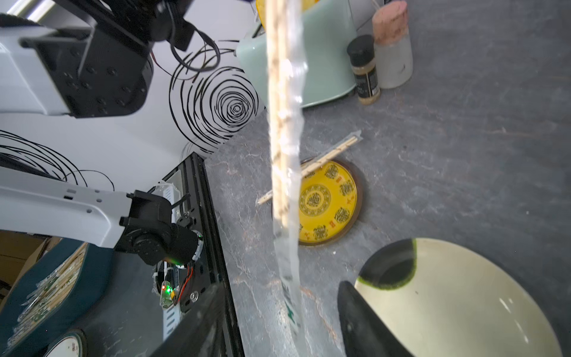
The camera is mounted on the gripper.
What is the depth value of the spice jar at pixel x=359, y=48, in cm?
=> The spice jar at pixel x=359, y=48 sits about 31.0 cm away.
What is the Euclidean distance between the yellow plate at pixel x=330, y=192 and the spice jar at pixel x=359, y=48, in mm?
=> About 214 mm.
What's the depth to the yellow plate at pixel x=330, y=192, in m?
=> I'd estimate 0.325 m.
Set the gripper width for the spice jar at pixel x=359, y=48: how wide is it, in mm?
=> That'd be about 35 mm.
